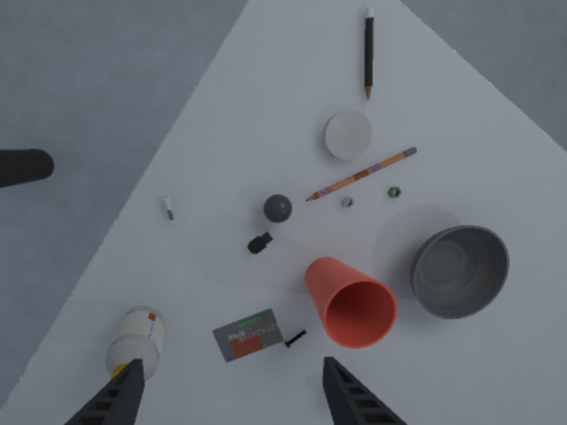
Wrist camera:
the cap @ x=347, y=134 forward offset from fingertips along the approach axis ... 32.0 centimeters
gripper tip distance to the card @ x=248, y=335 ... 36.1 centimeters
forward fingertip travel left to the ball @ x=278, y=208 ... 28.8 centimeters
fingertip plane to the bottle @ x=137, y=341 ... 21.9 centimeters
